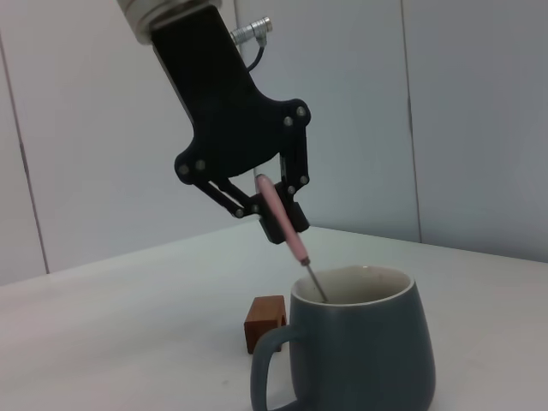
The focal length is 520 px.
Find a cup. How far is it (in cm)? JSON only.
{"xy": [360, 347], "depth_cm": 29.9}
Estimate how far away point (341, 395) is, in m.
0.304
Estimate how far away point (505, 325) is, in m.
0.460
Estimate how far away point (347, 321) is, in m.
0.298
